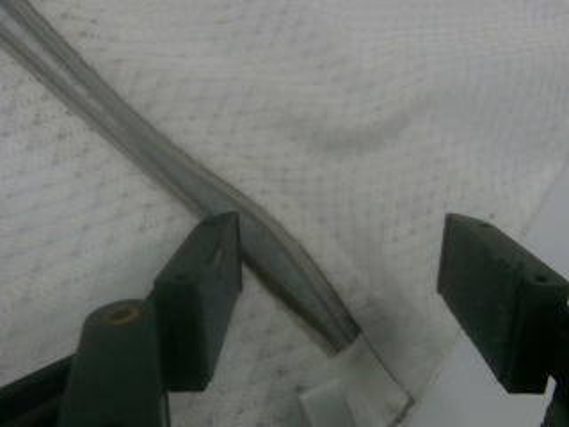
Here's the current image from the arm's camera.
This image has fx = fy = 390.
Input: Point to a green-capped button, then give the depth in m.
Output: I can't answer that: there isn't a green-capped button in the photo.
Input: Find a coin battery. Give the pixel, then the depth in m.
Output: I can't find the coin battery in this picture.
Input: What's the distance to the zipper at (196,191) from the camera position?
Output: Around 0.104 m
